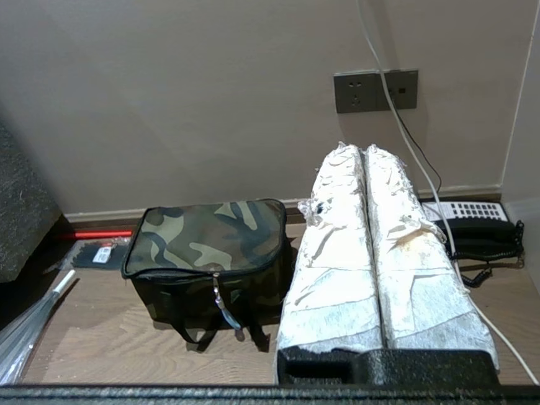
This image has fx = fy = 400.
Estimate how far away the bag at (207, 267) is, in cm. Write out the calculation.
Real size: about 27.8 cm
Opposite edges: (203, 204), (213, 336)
Size in pixels = sqrt((213 - 203)^2 + (336 - 204)^2) = 132 px
Depth = focal length * real size / size in pixels = 400 * 27.8 / 132 = 84.2 cm
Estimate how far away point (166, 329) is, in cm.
85.5
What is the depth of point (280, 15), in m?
0.750
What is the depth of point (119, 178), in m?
0.992
